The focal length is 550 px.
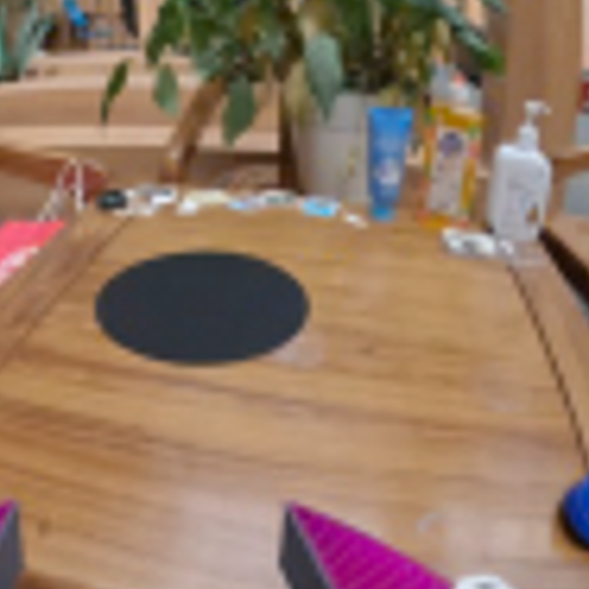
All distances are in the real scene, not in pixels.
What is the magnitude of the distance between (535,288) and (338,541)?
0.59 m

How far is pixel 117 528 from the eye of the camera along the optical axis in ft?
1.03

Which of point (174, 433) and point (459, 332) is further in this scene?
point (459, 332)

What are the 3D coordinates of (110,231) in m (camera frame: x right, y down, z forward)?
(-0.235, -0.084, 0.687)

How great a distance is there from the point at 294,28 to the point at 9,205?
1537mm

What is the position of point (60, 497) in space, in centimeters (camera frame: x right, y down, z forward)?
(-15.0, 13.7, 32.8)

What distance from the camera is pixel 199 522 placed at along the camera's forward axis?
329 millimetres

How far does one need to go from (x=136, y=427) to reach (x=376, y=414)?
190 millimetres

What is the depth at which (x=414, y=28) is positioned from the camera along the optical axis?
1.08m

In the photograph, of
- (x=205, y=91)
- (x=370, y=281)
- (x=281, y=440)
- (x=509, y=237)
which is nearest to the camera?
(x=281, y=440)

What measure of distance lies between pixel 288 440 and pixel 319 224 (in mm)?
409

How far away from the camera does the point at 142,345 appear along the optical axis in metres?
0.48

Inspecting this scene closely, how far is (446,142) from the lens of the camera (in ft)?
2.36

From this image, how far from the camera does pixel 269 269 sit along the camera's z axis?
2.063 ft

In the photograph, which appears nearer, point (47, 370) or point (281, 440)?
point (281, 440)

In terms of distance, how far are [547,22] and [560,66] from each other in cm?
15.2

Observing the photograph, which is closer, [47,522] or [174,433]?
[47,522]

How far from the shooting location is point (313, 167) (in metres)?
1.22

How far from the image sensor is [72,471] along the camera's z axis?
13.74 inches

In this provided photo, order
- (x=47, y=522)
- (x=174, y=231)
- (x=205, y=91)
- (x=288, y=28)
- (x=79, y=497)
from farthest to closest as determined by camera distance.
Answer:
(x=205, y=91)
(x=288, y=28)
(x=174, y=231)
(x=79, y=497)
(x=47, y=522)

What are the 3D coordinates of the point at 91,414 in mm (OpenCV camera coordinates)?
(-154, 94, 401)

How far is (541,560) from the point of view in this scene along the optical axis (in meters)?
0.32

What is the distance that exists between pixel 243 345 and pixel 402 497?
20.6 cm
